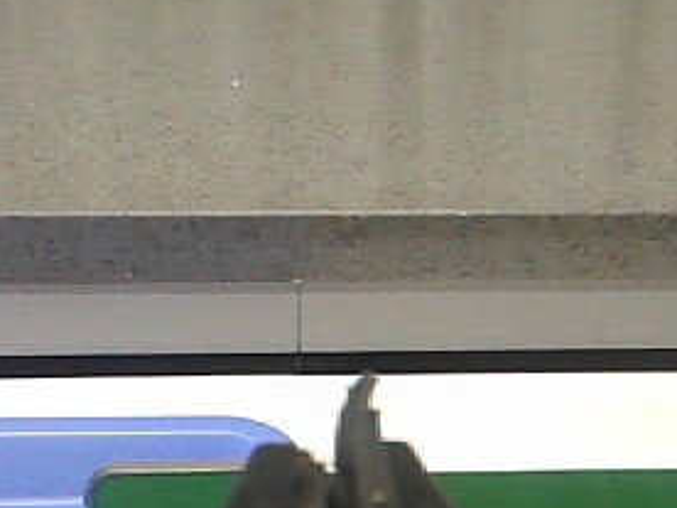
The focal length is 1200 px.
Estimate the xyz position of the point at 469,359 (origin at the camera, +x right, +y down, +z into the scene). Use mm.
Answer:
(70, 56, 640)

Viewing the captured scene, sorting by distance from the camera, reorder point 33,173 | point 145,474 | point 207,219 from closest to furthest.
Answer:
point 145,474, point 207,219, point 33,173

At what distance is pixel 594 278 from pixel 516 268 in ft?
0.134

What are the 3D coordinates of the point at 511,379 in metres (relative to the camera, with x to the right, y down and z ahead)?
(0.091, 0.066, 0.632)

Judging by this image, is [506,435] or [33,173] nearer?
[506,435]

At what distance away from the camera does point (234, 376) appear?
2.072 ft

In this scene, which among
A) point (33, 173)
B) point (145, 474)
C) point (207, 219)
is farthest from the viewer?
point (33, 173)

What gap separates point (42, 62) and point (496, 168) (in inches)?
13.06

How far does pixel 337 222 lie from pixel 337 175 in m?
0.050

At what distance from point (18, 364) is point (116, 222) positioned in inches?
4.20

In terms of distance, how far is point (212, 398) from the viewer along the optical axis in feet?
2.012

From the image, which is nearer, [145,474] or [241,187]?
[145,474]

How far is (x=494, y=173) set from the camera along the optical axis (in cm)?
63.3

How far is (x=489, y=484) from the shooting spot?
0.444 m

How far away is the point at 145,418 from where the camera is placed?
1.782 ft

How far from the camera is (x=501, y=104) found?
0.729 m

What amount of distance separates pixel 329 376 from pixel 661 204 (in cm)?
19.0

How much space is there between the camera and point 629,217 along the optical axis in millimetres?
590

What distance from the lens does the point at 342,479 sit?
0.367ft

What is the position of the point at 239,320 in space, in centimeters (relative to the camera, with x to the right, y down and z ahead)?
(-5.2, 3.4, 62.3)

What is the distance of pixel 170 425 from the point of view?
0.540 meters

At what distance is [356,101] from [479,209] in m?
0.168
